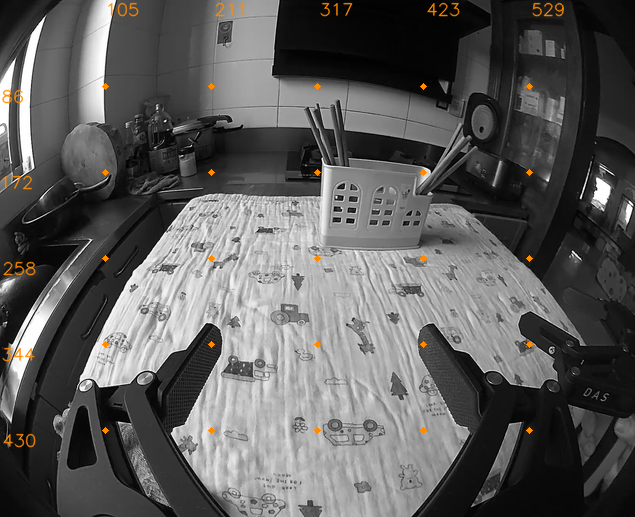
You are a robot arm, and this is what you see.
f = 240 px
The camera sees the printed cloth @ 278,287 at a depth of 33.0 centimeters.
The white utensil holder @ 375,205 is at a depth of 37.8 centimeters.
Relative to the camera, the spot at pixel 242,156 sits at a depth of 100.2 centimeters.
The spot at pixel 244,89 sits 92.4 centimeters from the camera.
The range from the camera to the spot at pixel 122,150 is 54.9 centimeters.
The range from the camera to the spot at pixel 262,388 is 20.9 centimeters.
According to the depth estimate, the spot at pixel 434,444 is 16.2 centimeters from the camera.
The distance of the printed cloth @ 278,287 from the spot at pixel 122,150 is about 73.8 centimeters.
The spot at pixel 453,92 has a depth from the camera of 97.2 centimeters.
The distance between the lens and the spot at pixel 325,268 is 36.7 centimeters.
